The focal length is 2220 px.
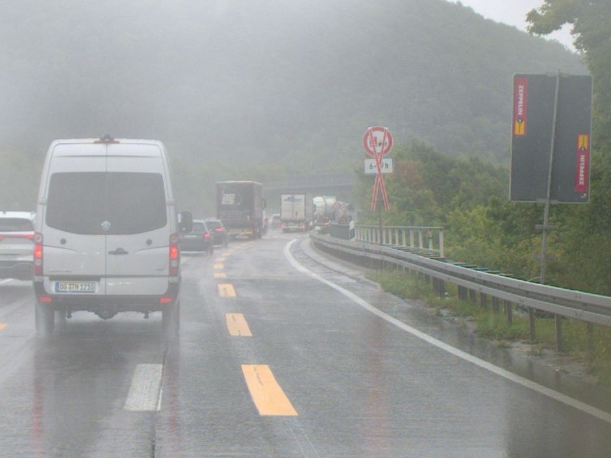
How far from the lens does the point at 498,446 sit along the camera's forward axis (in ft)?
177

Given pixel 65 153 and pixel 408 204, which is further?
pixel 408 204

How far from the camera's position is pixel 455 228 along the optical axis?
51.3 m

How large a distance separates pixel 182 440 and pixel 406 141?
1032 inches

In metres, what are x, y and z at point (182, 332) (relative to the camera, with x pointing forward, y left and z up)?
(28.72, 1.59, -1.33)

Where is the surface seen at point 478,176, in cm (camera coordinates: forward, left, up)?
(5401, -417, 126)

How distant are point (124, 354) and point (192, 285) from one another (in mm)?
1257

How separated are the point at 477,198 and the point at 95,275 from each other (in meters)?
26.3

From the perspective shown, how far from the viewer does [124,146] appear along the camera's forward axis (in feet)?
94.7

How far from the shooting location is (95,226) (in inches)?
1147

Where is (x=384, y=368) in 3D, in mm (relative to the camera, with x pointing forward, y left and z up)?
(54287, -1928, -3382)

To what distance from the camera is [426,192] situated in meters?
54.1

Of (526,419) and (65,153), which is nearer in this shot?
(65,153)

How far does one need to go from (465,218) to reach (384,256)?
2176 millimetres

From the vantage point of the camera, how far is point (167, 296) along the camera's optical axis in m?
28.8

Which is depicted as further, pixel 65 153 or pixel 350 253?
pixel 350 253

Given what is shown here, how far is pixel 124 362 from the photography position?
28824 millimetres

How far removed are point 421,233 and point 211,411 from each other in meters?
26.0

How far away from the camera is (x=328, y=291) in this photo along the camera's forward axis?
54.2 meters

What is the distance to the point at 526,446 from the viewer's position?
5379 centimetres

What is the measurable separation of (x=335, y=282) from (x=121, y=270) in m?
25.9
